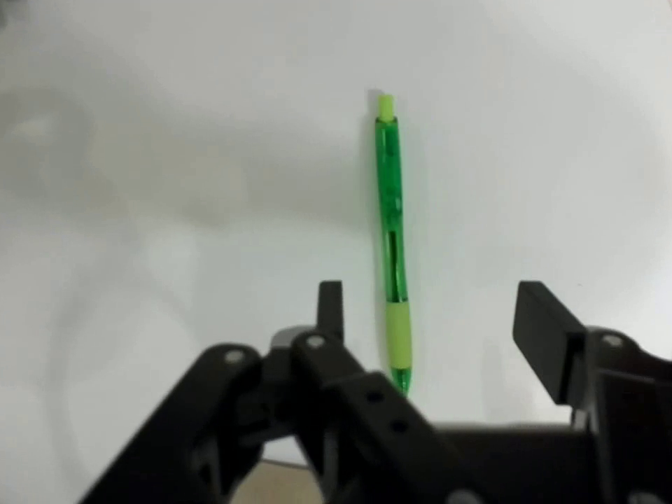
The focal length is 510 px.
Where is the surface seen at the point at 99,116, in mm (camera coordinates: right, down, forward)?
(-102, -58, 221)

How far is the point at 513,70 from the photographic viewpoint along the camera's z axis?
210 mm

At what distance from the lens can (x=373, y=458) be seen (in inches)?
3.22

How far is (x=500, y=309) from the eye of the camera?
23.3 cm

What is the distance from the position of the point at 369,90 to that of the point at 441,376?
134 millimetres

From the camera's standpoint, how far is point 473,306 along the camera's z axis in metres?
0.233

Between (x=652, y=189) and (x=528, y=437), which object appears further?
(x=652, y=189)

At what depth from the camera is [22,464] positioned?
0.857ft

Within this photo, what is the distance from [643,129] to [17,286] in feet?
0.936

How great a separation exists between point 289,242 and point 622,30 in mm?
160

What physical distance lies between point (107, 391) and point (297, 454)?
0.098 meters

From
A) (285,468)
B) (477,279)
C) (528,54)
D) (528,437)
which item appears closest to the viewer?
(528,437)

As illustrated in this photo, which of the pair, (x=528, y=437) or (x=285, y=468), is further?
(x=285, y=468)

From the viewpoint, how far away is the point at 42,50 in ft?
0.708

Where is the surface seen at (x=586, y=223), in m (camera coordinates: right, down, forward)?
(0.108, -0.012, 0.223)

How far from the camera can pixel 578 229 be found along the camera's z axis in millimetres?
223

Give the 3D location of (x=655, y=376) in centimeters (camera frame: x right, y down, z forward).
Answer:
(7.2, 2.8, 11.5)

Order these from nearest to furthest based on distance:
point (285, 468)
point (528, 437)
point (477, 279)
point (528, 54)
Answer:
1. point (528, 437)
2. point (528, 54)
3. point (477, 279)
4. point (285, 468)

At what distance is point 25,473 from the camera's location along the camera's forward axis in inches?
10.33

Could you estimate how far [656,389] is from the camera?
0.098m

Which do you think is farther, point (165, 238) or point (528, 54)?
point (165, 238)

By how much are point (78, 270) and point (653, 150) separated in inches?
10.14
